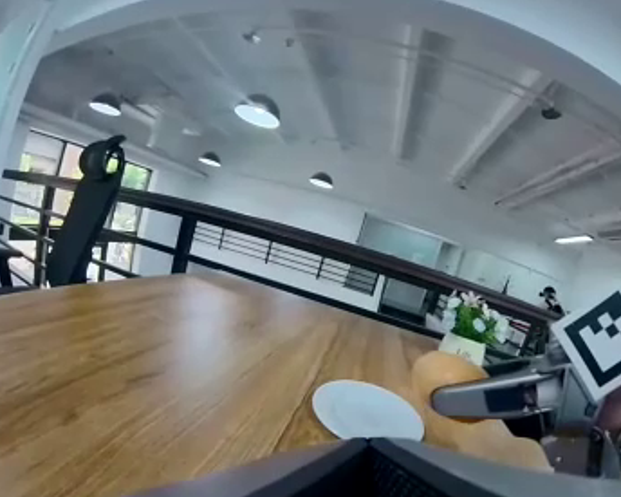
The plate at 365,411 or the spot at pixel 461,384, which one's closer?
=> spot at pixel 461,384
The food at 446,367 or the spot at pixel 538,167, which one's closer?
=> food at 446,367
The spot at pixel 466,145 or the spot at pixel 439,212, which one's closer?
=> spot at pixel 466,145
